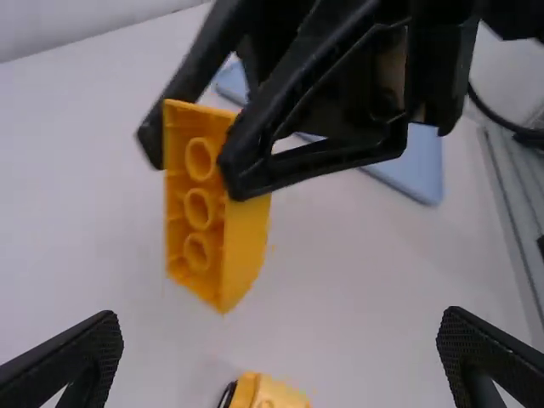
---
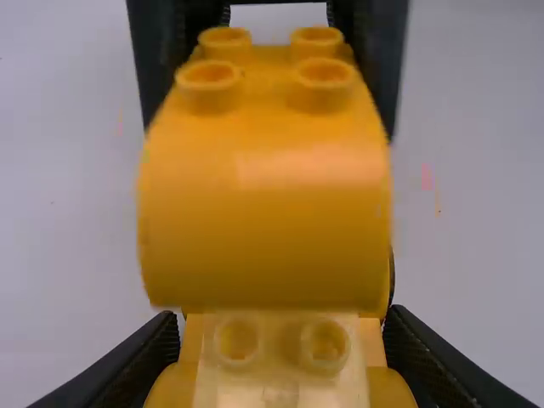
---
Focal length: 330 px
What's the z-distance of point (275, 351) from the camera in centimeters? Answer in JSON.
{"answer_cm": 6.3}

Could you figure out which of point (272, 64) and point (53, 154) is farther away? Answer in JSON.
{"answer": "point (53, 154)"}

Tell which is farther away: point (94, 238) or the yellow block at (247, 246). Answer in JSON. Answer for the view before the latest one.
{"answer": "point (94, 238)"}

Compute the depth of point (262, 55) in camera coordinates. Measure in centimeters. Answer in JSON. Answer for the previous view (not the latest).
{"answer_cm": 13.4}

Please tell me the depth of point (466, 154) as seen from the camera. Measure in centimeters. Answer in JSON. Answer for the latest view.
{"answer_cm": 15.7}

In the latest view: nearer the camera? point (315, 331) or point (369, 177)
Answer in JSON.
{"answer": "point (369, 177)"}

